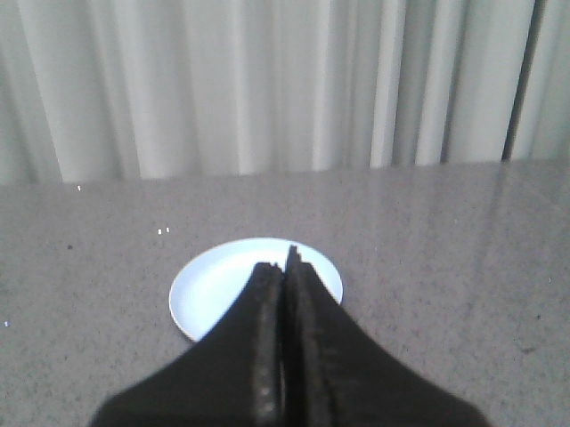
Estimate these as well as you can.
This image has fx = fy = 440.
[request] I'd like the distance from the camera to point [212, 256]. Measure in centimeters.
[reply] Its depth is about 52.7 centimeters.
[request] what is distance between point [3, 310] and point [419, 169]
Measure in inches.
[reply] About 25.3 inches apart.
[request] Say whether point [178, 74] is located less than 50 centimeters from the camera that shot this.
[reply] Nope.
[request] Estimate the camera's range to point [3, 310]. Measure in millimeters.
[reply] Roughly 478 millimeters.
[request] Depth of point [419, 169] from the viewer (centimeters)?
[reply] The depth is 77.6 centimeters.
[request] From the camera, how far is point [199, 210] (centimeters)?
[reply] It's about 66.1 centimeters away.
